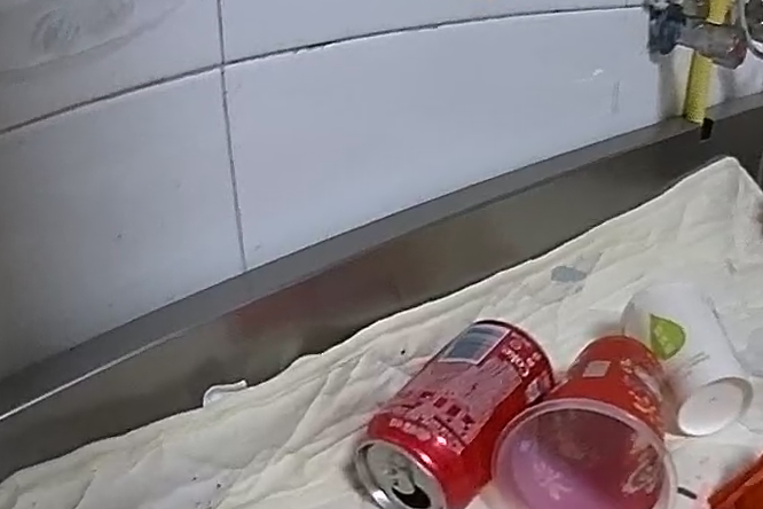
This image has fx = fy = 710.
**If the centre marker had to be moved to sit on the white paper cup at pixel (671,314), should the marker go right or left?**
Right

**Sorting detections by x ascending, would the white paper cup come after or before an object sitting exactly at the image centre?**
After

